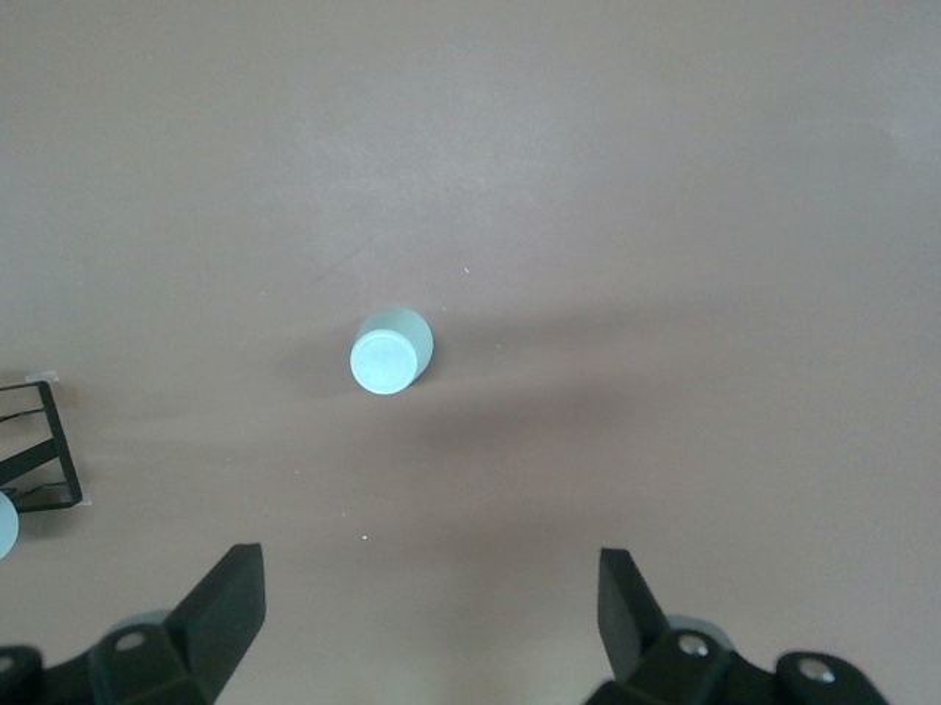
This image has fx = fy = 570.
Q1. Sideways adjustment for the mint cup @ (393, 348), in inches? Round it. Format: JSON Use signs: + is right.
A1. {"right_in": -2}

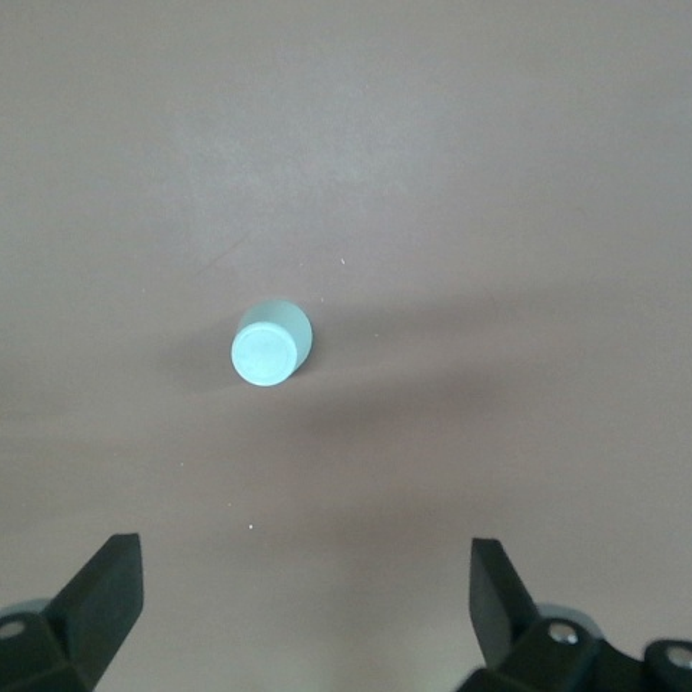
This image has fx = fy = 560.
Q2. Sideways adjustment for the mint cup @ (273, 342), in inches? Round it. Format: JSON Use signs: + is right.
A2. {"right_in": -2}

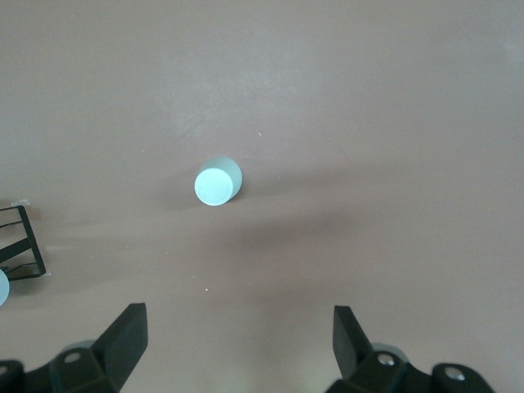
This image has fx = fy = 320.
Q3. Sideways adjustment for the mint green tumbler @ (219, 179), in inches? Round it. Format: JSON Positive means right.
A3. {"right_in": -2}

